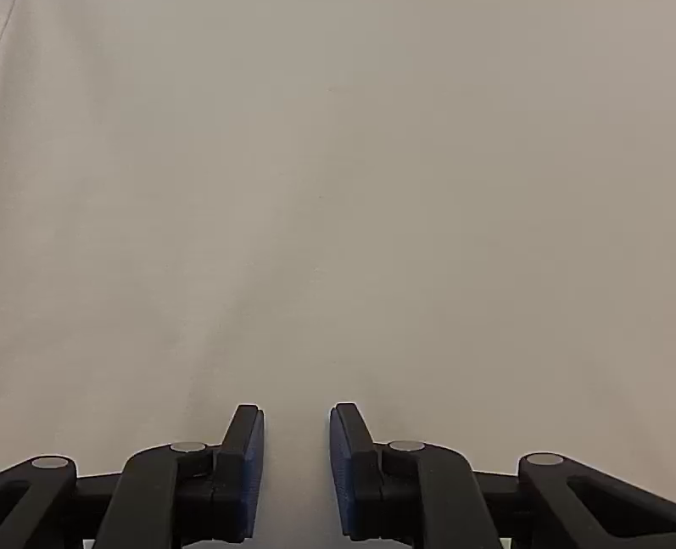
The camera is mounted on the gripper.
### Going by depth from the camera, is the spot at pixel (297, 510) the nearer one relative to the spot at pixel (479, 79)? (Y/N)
Y

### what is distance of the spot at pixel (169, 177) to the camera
194mm

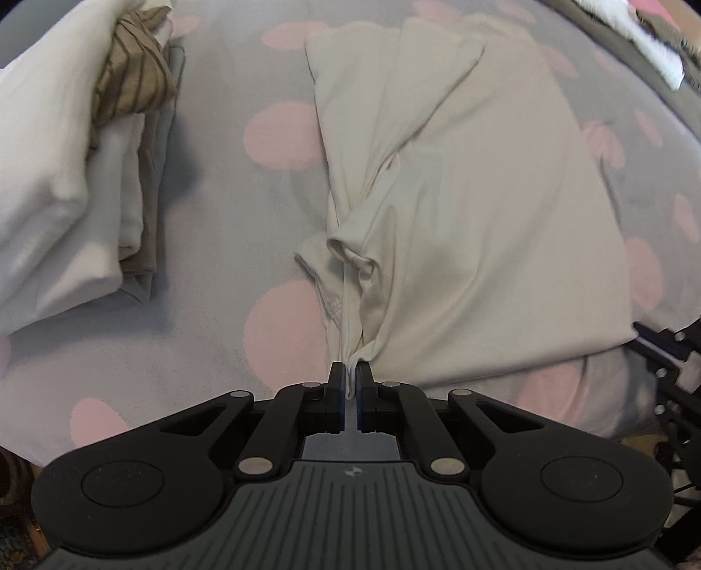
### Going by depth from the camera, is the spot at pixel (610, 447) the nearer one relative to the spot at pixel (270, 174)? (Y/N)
Y

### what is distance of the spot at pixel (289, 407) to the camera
86mm

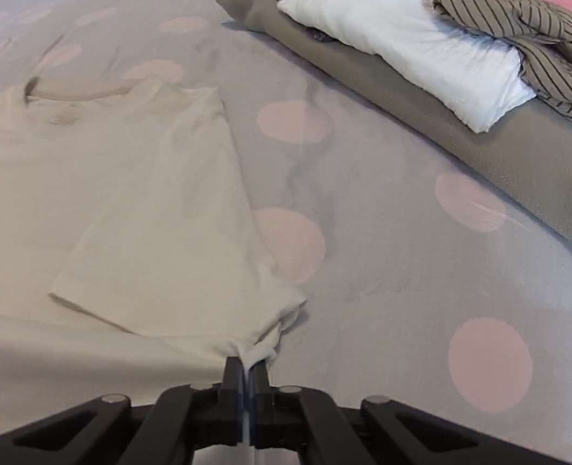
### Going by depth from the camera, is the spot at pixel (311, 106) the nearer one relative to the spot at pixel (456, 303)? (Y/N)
N

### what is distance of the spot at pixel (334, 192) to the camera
333mm

